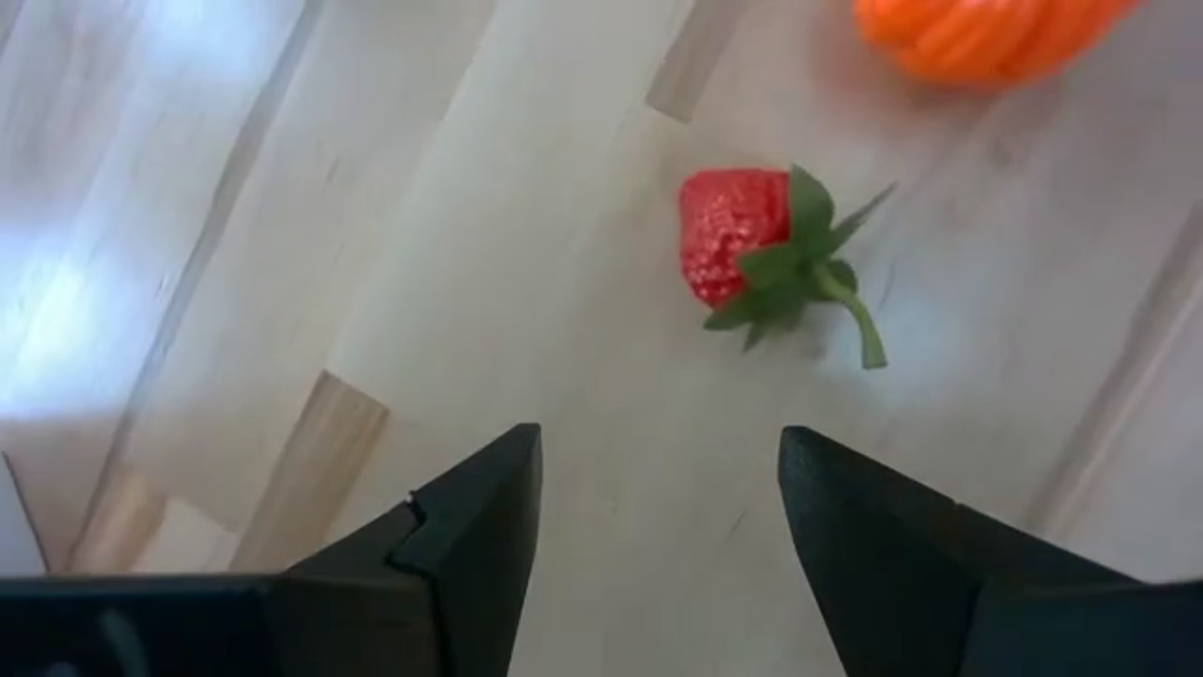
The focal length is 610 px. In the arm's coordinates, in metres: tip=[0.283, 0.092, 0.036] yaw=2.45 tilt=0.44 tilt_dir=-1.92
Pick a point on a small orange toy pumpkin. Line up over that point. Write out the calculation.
Small orange toy pumpkin: pixel (959, 40)
Spot straight below the gripper: (672, 435)
Gap right in the picture ≈ 0.053 m
Gap up in the picture ≈ 0.072 m
Picture right, in the arm's axes = (cos(yaw), sin(yaw)) = (cos(2.45), sin(2.45)) = (-0.770, 0.638)
Picture up, in the arm's axes = (-sin(yaw), cos(yaw)) = (-0.638, -0.770)
Move = gap right × picture right + gap up × picture up = 0.053 × (-0.770, 0.638) + 0.072 × (-0.638, -0.770) = (-0.087, -0.022) m
New position = tip + move = (0.283, 0.092) + (-0.087, -0.022) = (0.196, 0.070) m
Length of the move = √((-0.087)² + (-0.022)²) = 0.090 m
Already lined up (within 0.02 m)? 0.090 ≥ 0.02, so no
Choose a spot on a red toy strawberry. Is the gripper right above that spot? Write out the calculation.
Red toy strawberry: pixel (762, 241)
Spot straight below the gripper: (672, 435)
Gap right in the picture ≈ 0.019 m
Gap up in the picture ≈ 0.039 m
Picture right, in the arm's axes = (cos(yaw), sin(yaw)) = (cos(2.45), sin(2.45)) = (-0.770, 0.638)
Picture up, in the arm's axes = (-sin(yaw), cos(yaw)) = (-0.638, -0.770)
Move = gap right × picture right + gap up × picture up = 0.019 × (-0.770, 0.638) + 0.039 × (-0.638, -0.770) = (-0.040, -0.018) m
New position = tip + move = (0.283, 0.092) + (-0.040, -0.018) = (0.243, 0.074) m
Length of the move = √((-0.040)² + (-0.018)²) = 0.044 m
Lined up (within 0.02 m)? 0.044 ≥ 0.02, so no
